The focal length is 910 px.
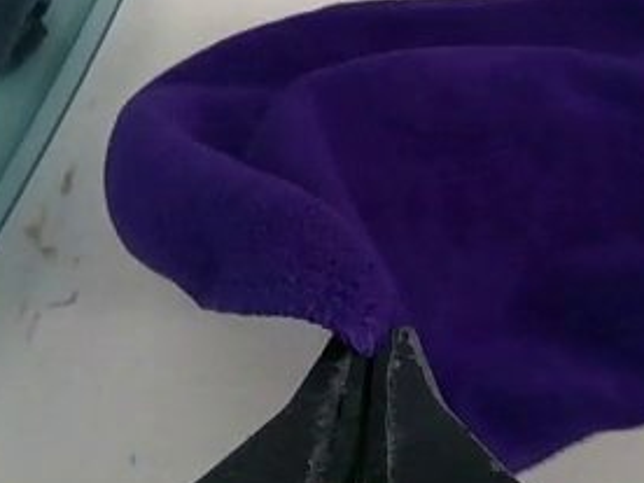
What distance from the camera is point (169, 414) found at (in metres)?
0.50

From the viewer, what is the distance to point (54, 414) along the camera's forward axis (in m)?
0.48

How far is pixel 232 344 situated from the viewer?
0.52 metres

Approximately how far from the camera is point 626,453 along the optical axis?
0.56 metres

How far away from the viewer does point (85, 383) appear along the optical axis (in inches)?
19.39

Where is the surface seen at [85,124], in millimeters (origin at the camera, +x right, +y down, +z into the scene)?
(-134, -68, 537)

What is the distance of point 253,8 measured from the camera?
0.59 metres

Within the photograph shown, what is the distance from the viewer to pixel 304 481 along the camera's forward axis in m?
0.09

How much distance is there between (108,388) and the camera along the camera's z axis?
495 millimetres

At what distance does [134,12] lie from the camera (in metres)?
0.57
